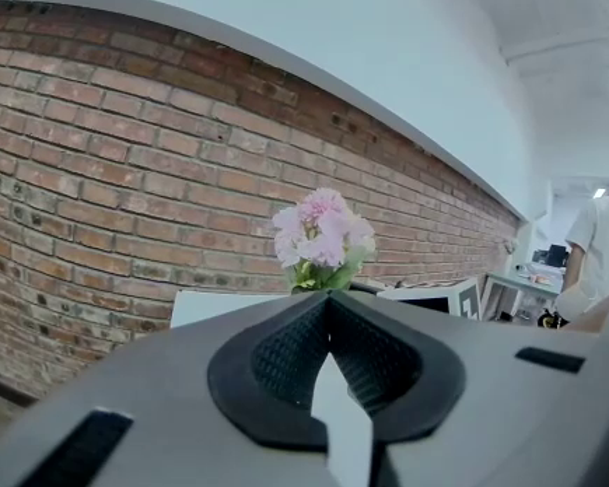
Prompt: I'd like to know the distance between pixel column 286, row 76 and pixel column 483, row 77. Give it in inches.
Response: 53.8 in

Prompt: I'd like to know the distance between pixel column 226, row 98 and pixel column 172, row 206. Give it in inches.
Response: 12.8 in

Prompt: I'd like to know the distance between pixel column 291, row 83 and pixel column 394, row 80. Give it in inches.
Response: 13.7 in

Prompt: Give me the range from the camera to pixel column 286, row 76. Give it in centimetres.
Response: 51.7 cm

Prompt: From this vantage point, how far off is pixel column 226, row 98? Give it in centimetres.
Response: 47.9 cm

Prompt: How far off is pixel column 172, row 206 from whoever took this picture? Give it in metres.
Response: 0.515 m

